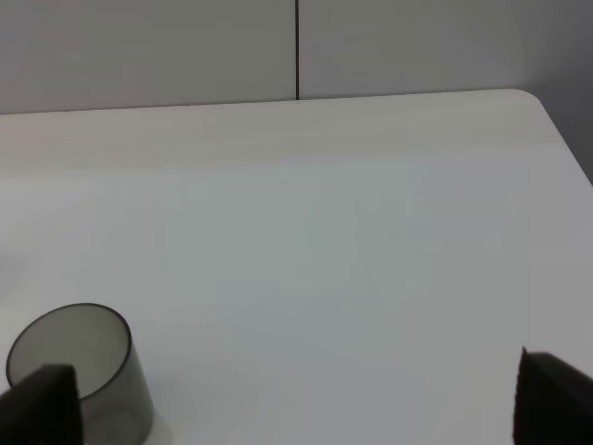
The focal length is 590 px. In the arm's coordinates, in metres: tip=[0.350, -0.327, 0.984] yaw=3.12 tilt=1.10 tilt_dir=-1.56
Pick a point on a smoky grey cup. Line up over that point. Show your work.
Smoky grey cup: pixel (87, 382)
Spot straight below the gripper: below the image
Error right in the image ≈ -0.145 m
Error up in the image ≈ 0.131 m
Image right, in the arm's axes = (cos(yaw), sin(yaw)) = (cos(3.12), sin(3.12)) = (-1.000, 0.022)
Image up, in the arm's axes = (-sin(yaw), cos(yaw)) = (-0.022, -1.000)
Move = error right × image right + error up × image up = -0.145 × (-1.000, 0.022) + 0.131 × (-0.022, -1.000) = (0.142, -0.134) m
New position = tip + move = (0.350, -0.327) + (0.142, -0.134) = (0.492, -0.461) m
Length of the move = √(0.142² + (-0.134)²) = 0.195 m
Already lined up (within 0.02 m)? 0.195 ≥ 0.02, so no
